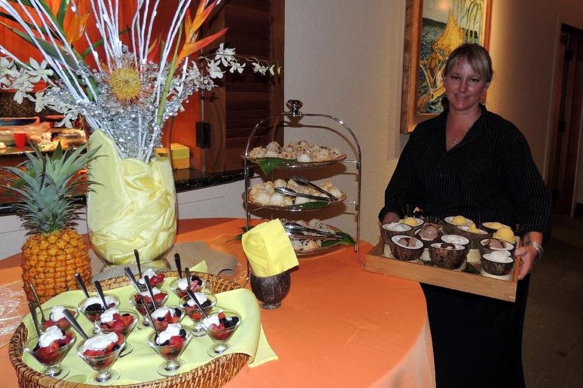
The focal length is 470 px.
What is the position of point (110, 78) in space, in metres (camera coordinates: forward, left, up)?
(1.19, 0.46, 0.30)

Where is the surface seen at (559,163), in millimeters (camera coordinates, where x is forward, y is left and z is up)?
(6566, -3783, 424)

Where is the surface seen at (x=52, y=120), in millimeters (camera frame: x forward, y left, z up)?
(4004, 2056, 635)

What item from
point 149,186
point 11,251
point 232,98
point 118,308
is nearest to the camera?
point 118,308

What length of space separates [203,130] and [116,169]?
1.34 m

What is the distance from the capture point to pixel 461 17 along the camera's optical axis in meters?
4.21

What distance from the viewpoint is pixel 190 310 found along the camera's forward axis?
1047mm

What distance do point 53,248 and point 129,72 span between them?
486 mm

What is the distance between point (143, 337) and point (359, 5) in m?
2.93

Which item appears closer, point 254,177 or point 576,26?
point 254,177

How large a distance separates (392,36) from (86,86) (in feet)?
9.36

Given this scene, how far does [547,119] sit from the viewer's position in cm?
624

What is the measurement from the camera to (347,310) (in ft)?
4.00

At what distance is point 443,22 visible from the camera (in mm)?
3988

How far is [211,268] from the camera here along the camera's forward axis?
58.2 inches

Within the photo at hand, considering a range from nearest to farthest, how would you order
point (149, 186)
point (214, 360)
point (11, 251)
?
point (214, 360) → point (149, 186) → point (11, 251)

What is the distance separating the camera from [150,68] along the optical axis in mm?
1332

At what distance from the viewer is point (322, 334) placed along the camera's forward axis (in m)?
1.10

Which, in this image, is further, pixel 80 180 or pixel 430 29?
pixel 430 29

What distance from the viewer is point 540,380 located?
2467 millimetres

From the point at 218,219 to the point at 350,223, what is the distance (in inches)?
61.4

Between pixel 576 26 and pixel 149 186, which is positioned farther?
pixel 576 26

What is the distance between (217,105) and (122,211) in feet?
4.43
